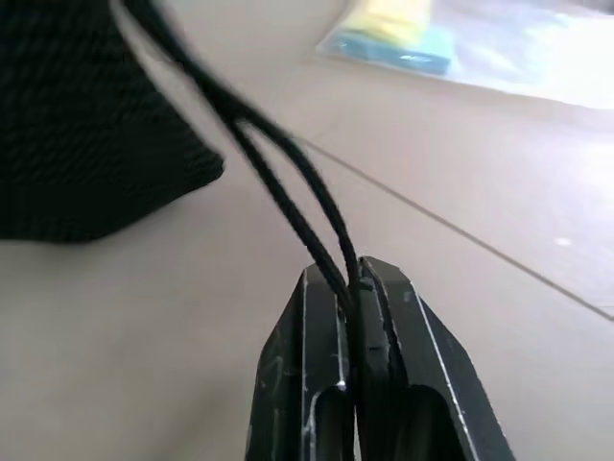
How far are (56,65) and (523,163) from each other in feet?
0.681

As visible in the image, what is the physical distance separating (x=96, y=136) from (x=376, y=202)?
113 mm

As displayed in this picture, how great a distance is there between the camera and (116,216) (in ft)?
0.478

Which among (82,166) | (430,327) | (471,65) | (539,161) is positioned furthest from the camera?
(471,65)

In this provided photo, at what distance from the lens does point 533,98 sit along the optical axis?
243 millimetres

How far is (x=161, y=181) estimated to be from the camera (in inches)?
5.73

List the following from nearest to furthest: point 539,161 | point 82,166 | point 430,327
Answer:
point 430,327, point 82,166, point 539,161

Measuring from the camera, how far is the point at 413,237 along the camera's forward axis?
0.520ft

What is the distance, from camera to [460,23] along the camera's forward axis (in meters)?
0.305

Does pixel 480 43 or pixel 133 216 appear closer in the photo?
pixel 133 216

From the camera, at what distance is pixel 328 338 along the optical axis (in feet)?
0.210

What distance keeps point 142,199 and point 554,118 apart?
23.9 centimetres

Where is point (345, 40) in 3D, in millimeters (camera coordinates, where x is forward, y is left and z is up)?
(259, -30, 131)

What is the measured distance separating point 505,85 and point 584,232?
0.420 feet

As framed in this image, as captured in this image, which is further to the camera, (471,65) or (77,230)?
(471,65)

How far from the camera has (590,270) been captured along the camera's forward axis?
154mm

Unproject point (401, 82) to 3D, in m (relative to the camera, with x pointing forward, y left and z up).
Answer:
(0.246, -0.065, 0.097)

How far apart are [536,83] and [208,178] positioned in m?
0.235

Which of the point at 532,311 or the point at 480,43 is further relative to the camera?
the point at 480,43

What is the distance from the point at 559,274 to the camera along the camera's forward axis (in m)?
0.151

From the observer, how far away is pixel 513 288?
0.145 m

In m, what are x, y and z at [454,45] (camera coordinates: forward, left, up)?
(0.278, -0.113, 0.138)

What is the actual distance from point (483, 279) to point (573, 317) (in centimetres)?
3.3
